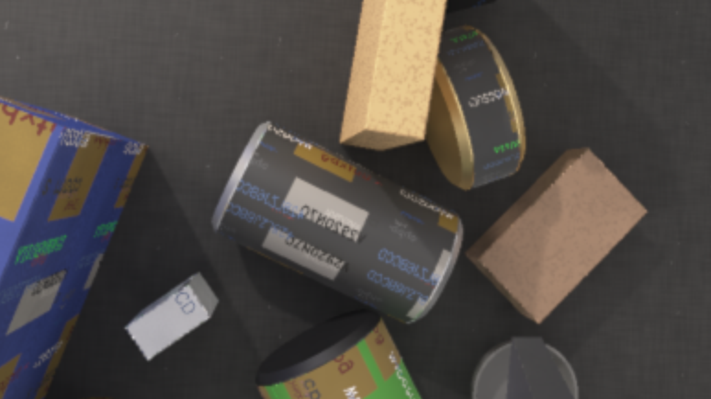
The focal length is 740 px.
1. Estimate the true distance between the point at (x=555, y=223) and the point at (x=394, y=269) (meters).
0.10
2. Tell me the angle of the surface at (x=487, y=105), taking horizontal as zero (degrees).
4
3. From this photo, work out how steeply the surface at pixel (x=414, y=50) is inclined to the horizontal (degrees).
0
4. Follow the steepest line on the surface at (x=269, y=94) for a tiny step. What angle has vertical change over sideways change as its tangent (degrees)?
0
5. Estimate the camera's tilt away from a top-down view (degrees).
6
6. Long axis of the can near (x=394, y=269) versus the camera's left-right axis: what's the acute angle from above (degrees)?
26
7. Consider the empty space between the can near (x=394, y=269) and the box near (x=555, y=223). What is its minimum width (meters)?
0.02
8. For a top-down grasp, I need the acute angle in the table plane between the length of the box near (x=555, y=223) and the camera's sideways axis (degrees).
44
